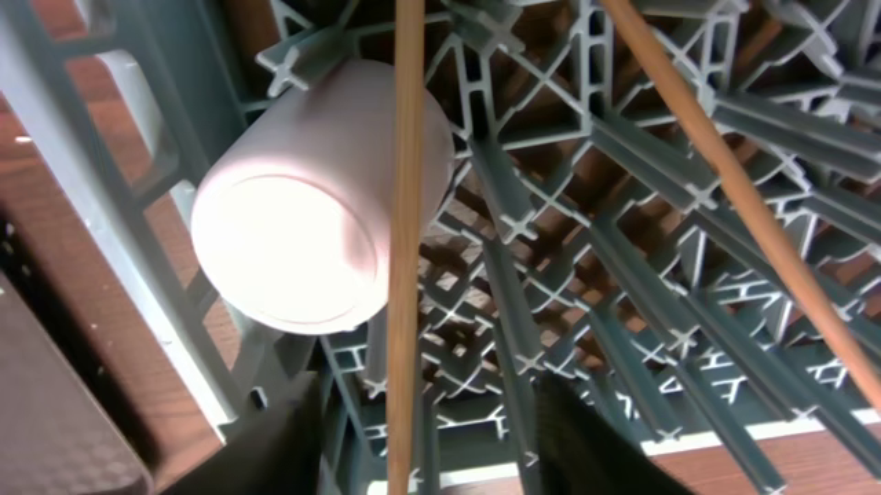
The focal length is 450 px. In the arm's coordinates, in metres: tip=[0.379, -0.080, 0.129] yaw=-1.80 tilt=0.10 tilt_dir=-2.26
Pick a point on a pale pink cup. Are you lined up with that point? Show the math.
Pale pink cup: at (292, 211)
Where the gripper would land: (414, 192)
Offset right in the image ≈ -0.031 m
Offset up in the image ≈ 0.034 m, ignoring height (the point only appears below the landing spot because of the viewpoint)
Image right, in the arm's axes = (cos(yaw), sin(yaw)) = (cos(-1.80), sin(-1.80)) = (-0.227, -0.974)
Image up, in the arm's axes = (-sin(yaw), cos(yaw)) = (0.974, -0.227)
Move = offset right · image right + offset up · image up = -0.031 · (-0.227, -0.974) + 0.034 · (0.974, -0.227) = (0.040, 0.022) m
Goal = tip + move = (0.379, -0.080) + (0.040, 0.022) = (0.419, -0.058) m
Length of the move = √(0.040² + 0.022²) = 0.046 m
Lined up (within 0.02 m)? 0.046 ≥ 0.02, so no
